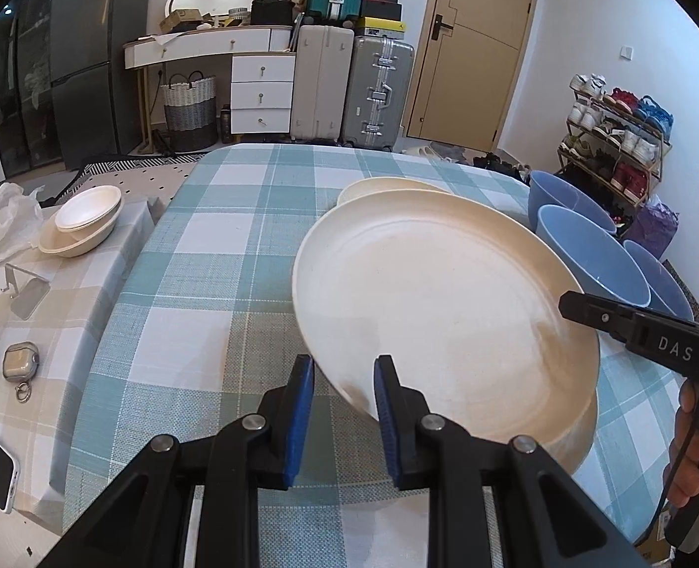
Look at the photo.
Operator: Tell me the distance between the camera and the point at (471, 107).
A. 260 cm B. 146 cm
Robot: A
Operator: Is the point at (387, 43) nearer than 100 cm to the camera or not?
A. Yes B. No
Robot: B
Operator: Give the depth of the point at (267, 245) relative to the camera.
A. 54 cm B. 36 cm
Robot: B
Operator: Say the depth of the point at (522, 250).
A. 24 cm B. 34 cm
Robot: A
Operator: What is the Euclidean distance between the point at (541, 385) and the point at (387, 43)?
A. 127 cm B. 41 cm C. 223 cm D. 72 cm
Robot: C
